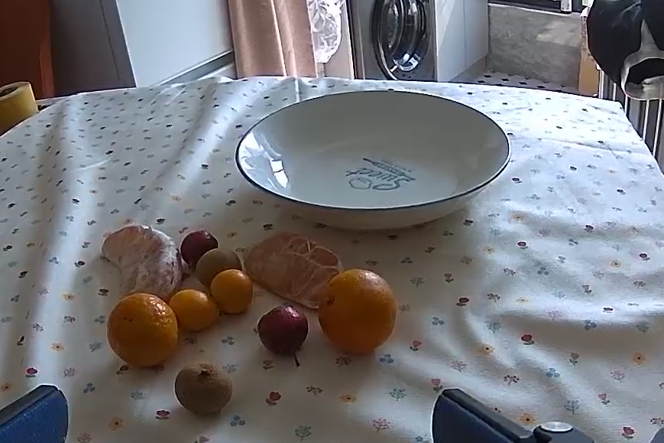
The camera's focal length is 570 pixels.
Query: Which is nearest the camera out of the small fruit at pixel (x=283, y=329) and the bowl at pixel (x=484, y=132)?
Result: The small fruit
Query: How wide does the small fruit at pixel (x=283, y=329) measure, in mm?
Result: Roughly 27 millimetres
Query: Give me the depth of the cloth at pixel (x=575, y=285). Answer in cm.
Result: Roughly 30.8 centimetres
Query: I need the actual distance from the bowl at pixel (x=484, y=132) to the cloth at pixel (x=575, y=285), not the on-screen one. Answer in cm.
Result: Roughly 16.2 centimetres
